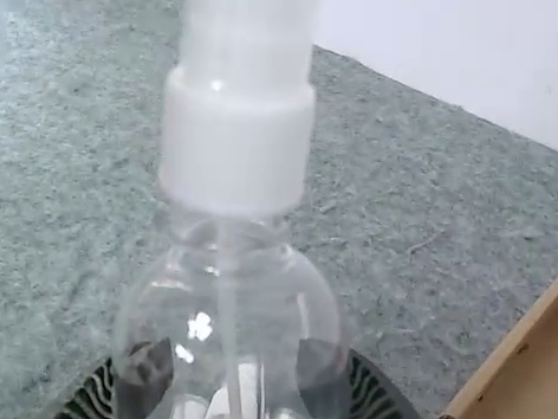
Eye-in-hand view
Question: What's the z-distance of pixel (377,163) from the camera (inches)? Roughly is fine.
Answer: 17 inches

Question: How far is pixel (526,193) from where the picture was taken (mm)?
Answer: 434 millimeters

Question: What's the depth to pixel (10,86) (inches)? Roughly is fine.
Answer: 17 inches

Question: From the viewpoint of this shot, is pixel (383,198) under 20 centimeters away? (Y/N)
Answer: N

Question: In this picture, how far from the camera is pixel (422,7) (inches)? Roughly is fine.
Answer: 20 inches

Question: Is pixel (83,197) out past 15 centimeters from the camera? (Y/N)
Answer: Y

